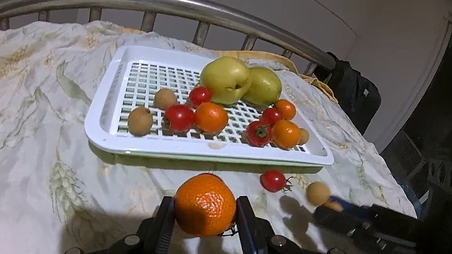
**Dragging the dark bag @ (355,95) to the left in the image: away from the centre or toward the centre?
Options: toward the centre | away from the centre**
toward the centre

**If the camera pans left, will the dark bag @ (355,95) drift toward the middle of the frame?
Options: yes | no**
no

